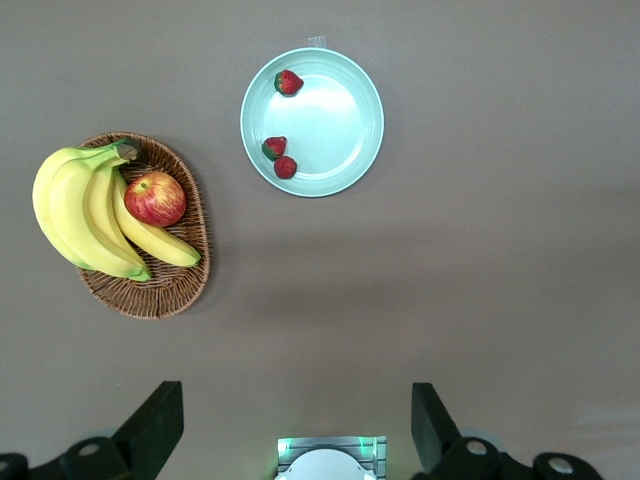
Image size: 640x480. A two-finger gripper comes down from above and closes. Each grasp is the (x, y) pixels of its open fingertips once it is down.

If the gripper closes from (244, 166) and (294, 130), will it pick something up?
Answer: Yes

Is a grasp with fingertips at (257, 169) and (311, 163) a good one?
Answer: No

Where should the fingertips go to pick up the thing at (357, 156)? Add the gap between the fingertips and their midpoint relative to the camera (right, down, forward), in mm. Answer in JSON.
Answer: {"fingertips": [[247, 163], [293, 136]], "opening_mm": 78, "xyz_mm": [-76, -135, 556]}

